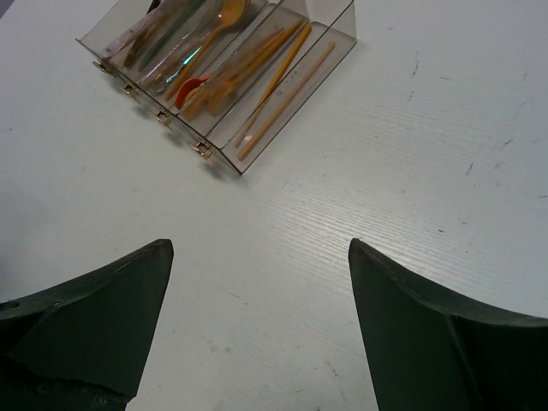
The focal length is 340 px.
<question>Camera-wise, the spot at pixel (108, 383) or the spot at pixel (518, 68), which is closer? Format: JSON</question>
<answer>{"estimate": "spot at pixel (108, 383)"}</answer>
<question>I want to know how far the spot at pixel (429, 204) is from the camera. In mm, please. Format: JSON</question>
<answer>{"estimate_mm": 322}</answer>
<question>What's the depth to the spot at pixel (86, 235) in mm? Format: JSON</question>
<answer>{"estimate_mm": 430}</answer>
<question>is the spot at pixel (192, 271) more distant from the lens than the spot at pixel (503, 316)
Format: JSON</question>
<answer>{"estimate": true}</answer>
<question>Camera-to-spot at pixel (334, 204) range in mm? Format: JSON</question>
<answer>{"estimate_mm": 349}</answer>
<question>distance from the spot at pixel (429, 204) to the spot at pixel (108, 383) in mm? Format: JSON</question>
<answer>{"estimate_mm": 306}</answer>
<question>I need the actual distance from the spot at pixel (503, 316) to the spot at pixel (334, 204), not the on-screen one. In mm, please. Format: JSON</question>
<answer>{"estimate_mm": 281}</answer>
